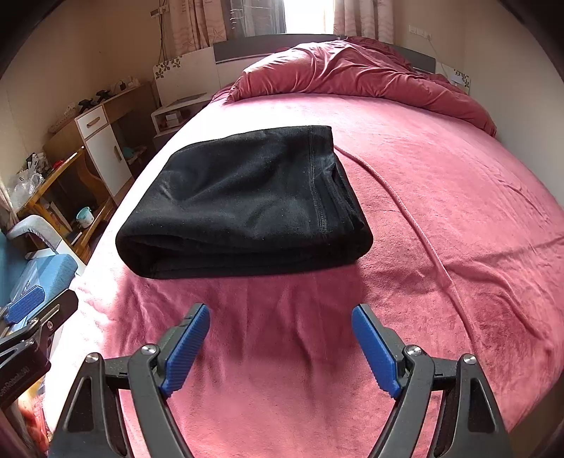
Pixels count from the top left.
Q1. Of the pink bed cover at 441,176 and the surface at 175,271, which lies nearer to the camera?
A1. the surface at 175,271

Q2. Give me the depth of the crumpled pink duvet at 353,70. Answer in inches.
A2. 34.4 inches

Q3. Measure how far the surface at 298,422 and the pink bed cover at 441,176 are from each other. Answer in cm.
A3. 54.2 centimetres

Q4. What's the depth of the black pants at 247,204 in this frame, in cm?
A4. 25.7 centimetres

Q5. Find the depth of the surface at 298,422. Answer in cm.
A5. 16.6 centimetres

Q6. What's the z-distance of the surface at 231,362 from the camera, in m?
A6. 0.212 metres

